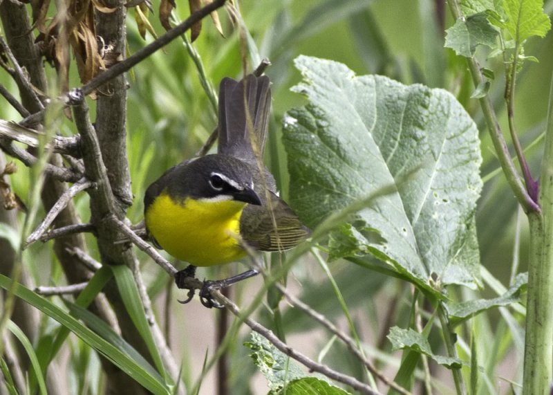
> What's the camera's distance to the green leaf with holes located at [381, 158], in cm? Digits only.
58.5
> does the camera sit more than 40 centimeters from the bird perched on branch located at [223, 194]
Yes.
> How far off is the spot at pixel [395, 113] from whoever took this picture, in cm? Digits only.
59.4
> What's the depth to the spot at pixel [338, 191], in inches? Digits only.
22.6
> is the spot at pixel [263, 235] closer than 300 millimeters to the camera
No.
